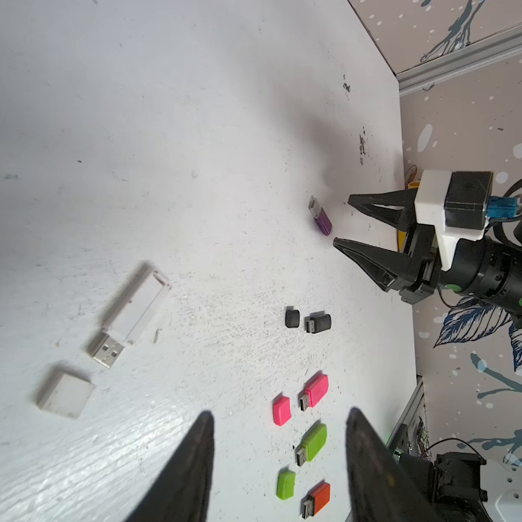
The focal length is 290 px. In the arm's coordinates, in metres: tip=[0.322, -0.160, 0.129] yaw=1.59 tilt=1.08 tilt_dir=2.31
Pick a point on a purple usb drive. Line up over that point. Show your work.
Purple usb drive: at (317, 211)
Going straight down, the gripper lands at: (110, 374)
Offset right in the picture ≈ 0.226 m
Offset up in the picture ≈ 0.139 m
Picture right, in the arm's axes = (cos(yaw), sin(yaw)) = (cos(1.59), sin(1.59)) = (-0.019, 1.000)
Picture up, in the arm's axes = (-sin(yaw), cos(yaw)) = (-1.000, -0.019)
Move = offset right × picture right + offset up × picture up = 0.226 × (-0.019, 1.000) + 0.139 × (-1.000, -0.019) = (-0.143, 0.223) m
Goal = tip + move = (0.322, -0.160) + (-0.143, 0.223) = (0.179, 0.063) m
Distance to move = √((-0.143)² + 0.223²) = 0.265 m
Already lined up (within 0.02 m)? 0.265 ≥ 0.02, so no
